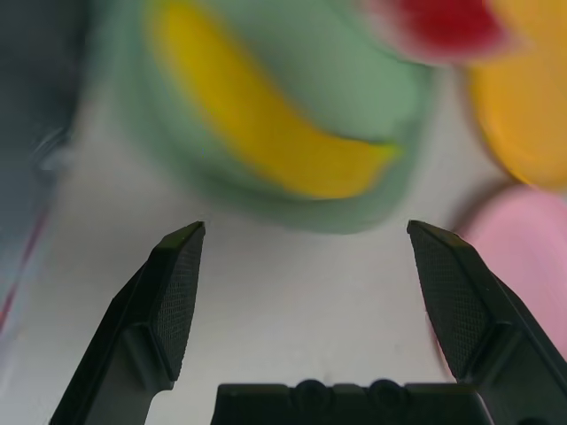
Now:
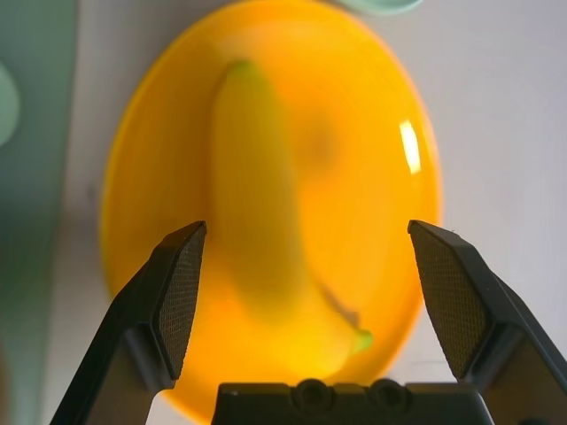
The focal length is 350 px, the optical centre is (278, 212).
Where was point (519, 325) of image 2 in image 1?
on the gripper
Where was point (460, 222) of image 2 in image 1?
out of view
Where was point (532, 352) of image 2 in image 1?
on the gripper
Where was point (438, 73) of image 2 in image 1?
out of view
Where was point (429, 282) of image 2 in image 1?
on the gripper
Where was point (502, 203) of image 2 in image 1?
out of view
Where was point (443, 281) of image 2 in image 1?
on the gripper
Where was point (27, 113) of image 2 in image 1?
out of view
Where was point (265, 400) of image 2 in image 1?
on the gripper
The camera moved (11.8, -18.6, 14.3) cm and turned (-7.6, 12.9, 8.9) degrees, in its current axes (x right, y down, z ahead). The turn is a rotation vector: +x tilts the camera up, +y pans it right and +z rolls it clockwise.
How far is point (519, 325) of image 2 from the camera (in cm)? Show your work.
Match in image 1: it moves with the camera, so can't triangulate
Depth by eye ≈ 7.5 cm
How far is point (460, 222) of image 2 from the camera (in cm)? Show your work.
Match in image 1: out of view, so can't triangulate
Depth by eye ≈ 27.0 cm
